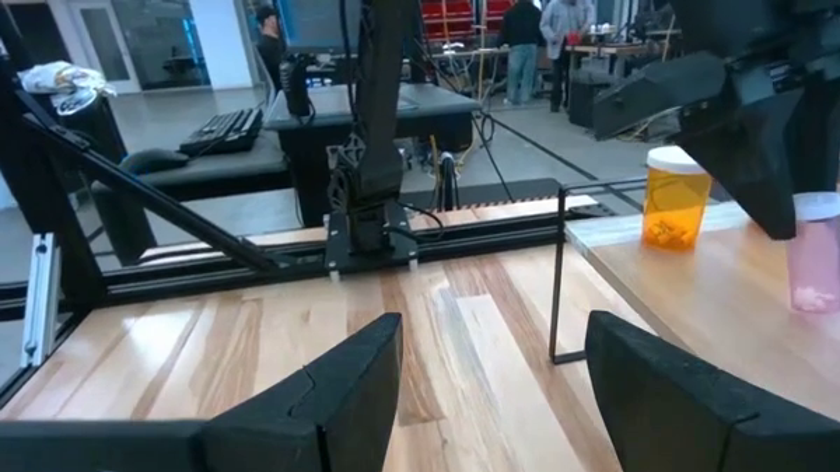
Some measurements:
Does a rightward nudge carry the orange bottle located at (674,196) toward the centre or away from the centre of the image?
Away from the centre.
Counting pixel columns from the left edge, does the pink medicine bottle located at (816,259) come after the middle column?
Yes.
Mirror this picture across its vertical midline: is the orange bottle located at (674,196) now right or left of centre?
Left.
